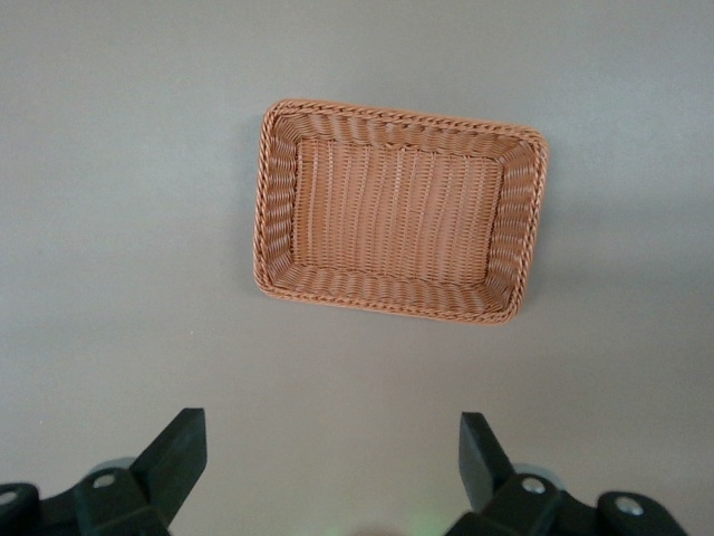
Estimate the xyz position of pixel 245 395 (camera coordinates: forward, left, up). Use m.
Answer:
(0.654, 0.174, -0.186)

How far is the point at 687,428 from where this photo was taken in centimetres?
63.4

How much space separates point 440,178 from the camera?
0.575 meters

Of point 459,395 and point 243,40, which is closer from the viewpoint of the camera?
point 243,40

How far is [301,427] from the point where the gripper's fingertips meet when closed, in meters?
0.532

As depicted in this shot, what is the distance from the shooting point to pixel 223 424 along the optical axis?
666 millimetres

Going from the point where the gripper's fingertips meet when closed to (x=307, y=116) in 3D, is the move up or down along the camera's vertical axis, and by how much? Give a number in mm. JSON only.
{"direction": "up", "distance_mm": 253}

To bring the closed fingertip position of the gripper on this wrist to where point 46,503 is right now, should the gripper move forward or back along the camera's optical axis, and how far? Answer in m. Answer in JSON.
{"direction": "back", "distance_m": 0.060}

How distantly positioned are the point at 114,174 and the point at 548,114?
589 mm

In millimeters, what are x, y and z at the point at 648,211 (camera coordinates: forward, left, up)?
(576, -387, 82)

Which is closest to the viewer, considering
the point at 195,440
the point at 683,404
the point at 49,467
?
the point at 195,440

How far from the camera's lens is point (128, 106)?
0.575m

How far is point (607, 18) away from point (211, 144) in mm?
529

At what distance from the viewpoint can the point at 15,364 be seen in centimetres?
65.9

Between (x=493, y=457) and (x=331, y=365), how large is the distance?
532 mm

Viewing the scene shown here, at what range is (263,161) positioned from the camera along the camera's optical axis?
52.3 centimetres

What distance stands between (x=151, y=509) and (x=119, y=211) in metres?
0.610

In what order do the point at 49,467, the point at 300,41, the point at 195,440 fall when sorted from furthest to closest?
the point at 49,467 > the point at 300,41 > the point at 195,440

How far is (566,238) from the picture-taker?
588 mm

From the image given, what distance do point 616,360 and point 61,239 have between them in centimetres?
81.7

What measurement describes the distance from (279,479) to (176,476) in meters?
0.619

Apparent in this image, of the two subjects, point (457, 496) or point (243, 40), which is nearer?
point (243, 40)

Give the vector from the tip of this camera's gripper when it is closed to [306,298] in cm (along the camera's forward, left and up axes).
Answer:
(39.5, 6.0, 2.9)

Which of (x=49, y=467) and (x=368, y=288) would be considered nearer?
(x=368, y=288)

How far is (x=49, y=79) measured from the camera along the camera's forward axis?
57.3cm

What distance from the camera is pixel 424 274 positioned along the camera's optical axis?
60.3 centimetres

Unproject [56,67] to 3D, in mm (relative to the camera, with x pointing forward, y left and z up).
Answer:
(569, 404, 272)
